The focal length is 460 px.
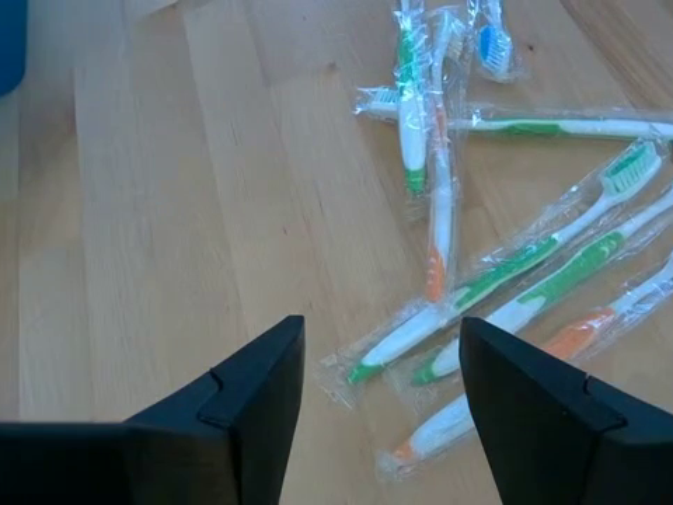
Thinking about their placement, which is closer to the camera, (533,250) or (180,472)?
(180,472)

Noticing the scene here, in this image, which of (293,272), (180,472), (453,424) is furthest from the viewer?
(293,272)

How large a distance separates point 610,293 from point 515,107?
0.114 metres

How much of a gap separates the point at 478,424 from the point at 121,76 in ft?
1.139

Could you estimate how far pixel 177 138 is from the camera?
30.1cm

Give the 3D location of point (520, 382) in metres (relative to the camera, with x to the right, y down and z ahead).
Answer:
(0.031, 0.022, 0.076)

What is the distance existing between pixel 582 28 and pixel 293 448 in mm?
284

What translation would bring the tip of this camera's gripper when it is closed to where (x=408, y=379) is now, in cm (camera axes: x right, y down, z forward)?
(2.3, 4.0, 10.4)

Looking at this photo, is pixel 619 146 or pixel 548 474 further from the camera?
pixel 619 146

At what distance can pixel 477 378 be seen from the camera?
0.094 meters

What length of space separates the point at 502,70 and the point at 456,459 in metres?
0.207

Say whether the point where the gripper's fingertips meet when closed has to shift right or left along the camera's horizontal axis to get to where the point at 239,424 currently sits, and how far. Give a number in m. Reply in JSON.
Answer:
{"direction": "left", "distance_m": 0.024}

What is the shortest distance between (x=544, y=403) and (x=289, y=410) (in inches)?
1.80

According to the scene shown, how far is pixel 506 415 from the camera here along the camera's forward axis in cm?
8.1

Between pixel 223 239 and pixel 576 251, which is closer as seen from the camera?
pixel 576 251

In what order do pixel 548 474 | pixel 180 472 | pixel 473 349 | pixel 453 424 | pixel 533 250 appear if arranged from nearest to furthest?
pixel 180 472 → pixel 548 474 → pixel 473 349 → pixel 453 424 → pixel 533 250

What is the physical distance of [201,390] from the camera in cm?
6.7

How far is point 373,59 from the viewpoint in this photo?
0.290 m

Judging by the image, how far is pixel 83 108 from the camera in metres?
0.330

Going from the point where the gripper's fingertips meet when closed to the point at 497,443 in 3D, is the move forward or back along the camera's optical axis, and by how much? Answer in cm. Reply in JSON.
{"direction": "back", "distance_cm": 2.4}

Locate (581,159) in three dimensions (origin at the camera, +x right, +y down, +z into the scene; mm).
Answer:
(128, -49, 236)

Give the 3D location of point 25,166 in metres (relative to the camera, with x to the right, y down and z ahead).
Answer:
(-0.221, -0.061, 0.322)

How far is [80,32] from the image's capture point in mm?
363

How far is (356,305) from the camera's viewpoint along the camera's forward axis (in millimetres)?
235

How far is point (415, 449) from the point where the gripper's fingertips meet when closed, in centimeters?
11.6

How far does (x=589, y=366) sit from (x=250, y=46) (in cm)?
28.5

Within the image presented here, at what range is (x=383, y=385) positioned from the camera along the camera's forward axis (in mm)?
217
